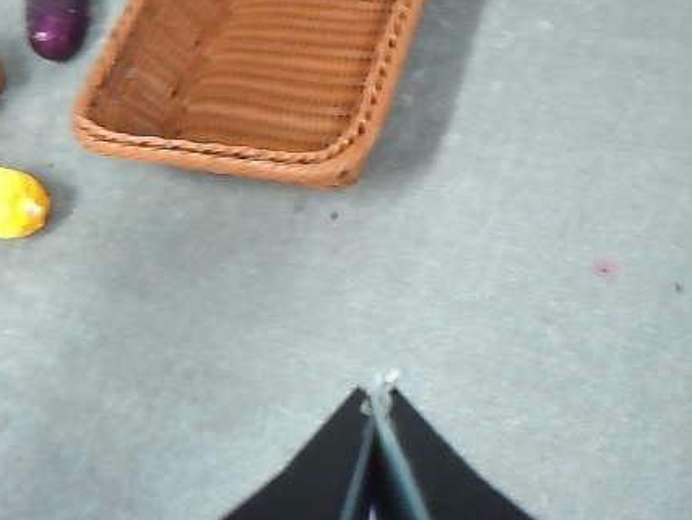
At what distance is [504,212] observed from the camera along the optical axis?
40.8 centimetres

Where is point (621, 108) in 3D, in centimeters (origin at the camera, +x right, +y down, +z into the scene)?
(16.0, -8.8, 41.9)

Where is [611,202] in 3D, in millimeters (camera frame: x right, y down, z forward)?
(145, -32, 394)

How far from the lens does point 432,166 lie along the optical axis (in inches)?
17.10

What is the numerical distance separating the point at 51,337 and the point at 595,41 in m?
0.375

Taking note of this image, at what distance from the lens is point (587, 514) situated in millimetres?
330

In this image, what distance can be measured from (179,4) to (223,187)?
0.131 metres

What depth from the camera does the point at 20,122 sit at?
1.780 ft

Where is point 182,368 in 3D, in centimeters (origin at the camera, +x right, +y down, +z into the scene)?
(-9.1, 6.1, 41.7)

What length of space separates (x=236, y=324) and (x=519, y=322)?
159 mm

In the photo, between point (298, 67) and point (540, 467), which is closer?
point (540, 467)

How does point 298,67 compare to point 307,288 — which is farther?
point 298,67

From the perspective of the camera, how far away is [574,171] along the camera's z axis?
0.408m

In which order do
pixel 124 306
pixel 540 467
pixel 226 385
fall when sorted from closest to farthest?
pixel 540 467 < pixel 226 385 < pixel 124 306

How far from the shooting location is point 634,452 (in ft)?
1.102

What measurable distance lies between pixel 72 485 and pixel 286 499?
356 mm

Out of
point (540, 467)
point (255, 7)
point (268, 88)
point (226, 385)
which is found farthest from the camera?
point (255, 7)

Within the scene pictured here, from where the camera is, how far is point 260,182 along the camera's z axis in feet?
1.523

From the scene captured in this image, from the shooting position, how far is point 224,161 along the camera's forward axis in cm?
39.6

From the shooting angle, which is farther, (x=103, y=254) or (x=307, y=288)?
(x=103, y=254)

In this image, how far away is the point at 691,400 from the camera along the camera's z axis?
0.340 meters

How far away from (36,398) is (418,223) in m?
0.241

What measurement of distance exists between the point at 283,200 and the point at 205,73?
0.121 m
